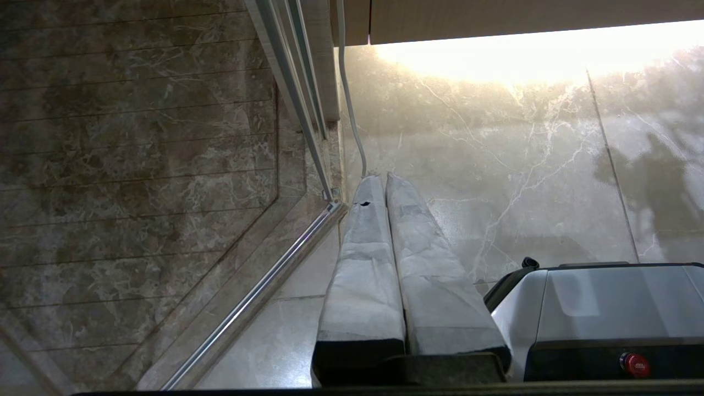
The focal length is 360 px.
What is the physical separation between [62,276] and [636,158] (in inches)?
45.27

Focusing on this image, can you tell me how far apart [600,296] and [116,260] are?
0.79 metres

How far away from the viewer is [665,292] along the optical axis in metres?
0.45

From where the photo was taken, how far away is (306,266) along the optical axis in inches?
27.10

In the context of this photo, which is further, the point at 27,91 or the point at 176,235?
the point at 27,91

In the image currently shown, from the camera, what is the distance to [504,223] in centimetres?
70.7

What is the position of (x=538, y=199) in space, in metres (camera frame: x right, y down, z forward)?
(0.380, -0.008, 0.717)

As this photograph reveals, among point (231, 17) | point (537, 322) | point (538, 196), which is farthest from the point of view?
point (231, 17)

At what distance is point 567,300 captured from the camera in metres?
0.45

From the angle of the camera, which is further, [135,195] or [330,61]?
[135,195]

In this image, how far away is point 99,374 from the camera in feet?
2.06

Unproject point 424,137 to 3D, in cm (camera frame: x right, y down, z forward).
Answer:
(15.5, -13.8, 75.0)

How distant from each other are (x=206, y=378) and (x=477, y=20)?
0.75m

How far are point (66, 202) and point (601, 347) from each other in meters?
0.92

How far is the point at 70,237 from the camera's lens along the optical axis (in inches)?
26.86

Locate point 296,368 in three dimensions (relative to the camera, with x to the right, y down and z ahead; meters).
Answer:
(-0.096, 0.297, 0.645)

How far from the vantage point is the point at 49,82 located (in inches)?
30.36

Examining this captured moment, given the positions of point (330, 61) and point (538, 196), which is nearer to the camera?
point (330, 61)

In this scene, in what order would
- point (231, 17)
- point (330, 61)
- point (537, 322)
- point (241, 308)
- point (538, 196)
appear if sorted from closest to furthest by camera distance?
point (537, 322)
point (330, 61)
point (241, 308)
point (538, 196)
point (231, 17)

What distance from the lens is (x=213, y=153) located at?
0.73 m

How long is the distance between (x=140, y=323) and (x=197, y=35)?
60.8 centimetres

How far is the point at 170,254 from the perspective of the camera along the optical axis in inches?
26.53

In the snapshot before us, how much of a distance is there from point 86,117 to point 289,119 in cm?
42.5
